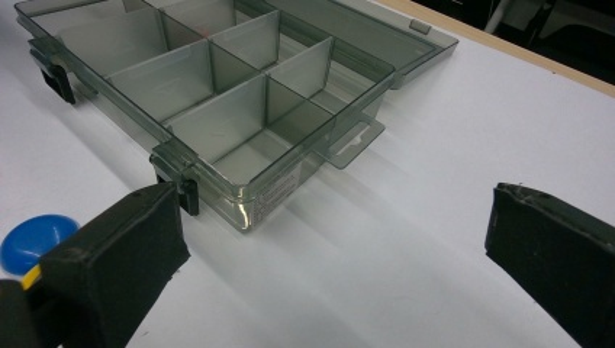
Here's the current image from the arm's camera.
measured depth of the blue disc at x=35, y=239 - 13.5 cm
the blue disc at x=35, y=239 → the surface at x=460, y=237 length - 20.3 cm
proximity winner the surface at x=477, y=260 vs the surface at x=126, y=47 - The surface at x=477, y=260
farther object (the surface at x=535, y=73 | the surface at x=460, y=237) - The surface at x=535, y=73
the surface at x=95, y=174 distance from lens - 16.7 cm
distance from the surface at x=282, y=123 to the surface at x=95, y=174 - 10.5 cm
